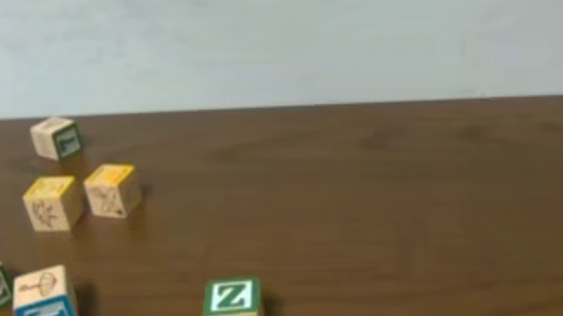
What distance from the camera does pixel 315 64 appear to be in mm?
603

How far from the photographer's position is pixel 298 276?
38.0cm

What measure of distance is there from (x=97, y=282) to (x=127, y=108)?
0.939ft

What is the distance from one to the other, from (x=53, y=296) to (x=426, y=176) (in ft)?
0.951

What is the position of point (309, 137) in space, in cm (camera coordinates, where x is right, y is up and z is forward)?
(2.7, 1.8, 55.8)

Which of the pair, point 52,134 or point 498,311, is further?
point 52,134

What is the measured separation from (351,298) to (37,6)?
445 millimetres

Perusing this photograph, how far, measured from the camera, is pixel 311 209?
0.449m

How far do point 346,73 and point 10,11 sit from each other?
13.45 inches

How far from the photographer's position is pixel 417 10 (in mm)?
569

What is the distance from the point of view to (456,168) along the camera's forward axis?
18.93 inches

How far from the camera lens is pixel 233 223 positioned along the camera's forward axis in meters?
0.442

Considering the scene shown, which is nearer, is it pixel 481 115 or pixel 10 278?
pixel 10 278

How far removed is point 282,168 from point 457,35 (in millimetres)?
224

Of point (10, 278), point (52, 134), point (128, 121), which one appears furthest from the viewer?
point (128, 121)

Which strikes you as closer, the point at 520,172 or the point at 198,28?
the point at 520,172

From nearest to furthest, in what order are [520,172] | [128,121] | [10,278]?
[10,278]
[520,172]
[128,121]

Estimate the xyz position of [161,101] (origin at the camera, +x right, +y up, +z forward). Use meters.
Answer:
(-0.125, 0.059, 0.638)

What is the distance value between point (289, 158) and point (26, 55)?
0.309 meters

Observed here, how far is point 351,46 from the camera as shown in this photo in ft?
1.937

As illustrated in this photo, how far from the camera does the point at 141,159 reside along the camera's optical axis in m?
0.548

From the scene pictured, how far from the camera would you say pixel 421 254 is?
1.273ft

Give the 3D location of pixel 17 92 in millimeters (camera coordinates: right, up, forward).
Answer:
(-282, 70, 652)
